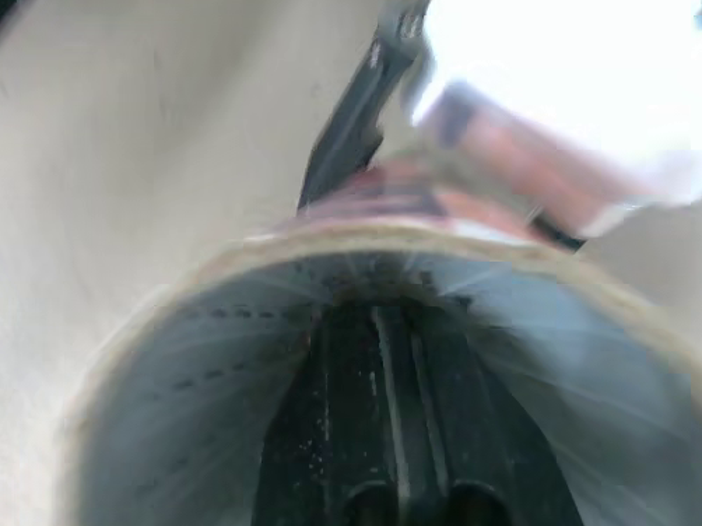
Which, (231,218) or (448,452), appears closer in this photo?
(448,452)

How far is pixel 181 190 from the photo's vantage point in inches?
8.13

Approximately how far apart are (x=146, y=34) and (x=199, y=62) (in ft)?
0.08

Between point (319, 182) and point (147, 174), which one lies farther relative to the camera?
point (147, 174)

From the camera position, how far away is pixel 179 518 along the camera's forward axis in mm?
74

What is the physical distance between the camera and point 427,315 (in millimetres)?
80

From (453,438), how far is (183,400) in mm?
37

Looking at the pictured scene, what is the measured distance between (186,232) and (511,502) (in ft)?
0.57

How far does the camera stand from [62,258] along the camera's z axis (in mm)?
199

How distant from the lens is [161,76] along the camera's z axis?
0.21 meters

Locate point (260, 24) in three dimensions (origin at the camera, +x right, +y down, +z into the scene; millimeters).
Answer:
(-36, -95, 216)

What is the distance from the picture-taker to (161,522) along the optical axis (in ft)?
0.24

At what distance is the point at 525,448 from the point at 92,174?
19.2cm

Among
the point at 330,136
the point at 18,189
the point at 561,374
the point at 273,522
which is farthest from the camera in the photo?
the point at 18,189

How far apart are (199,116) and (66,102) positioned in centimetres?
5.0

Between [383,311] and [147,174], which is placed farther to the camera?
[147,174]

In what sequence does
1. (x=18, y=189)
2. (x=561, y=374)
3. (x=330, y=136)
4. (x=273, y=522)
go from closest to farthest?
(x=273, y=522) < (x=561, y=374) < (x=330, y=136) < (x=18, y=189)

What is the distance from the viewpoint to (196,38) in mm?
213

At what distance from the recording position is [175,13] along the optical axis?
0.698 ft

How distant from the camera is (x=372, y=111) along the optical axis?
13.0 cm

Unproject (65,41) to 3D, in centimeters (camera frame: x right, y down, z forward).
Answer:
(-11.1, -8.6, 20.6)

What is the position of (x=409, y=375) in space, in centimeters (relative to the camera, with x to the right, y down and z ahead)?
(0.7, 1.4, 6.8)

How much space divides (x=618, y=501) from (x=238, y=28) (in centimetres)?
20.6
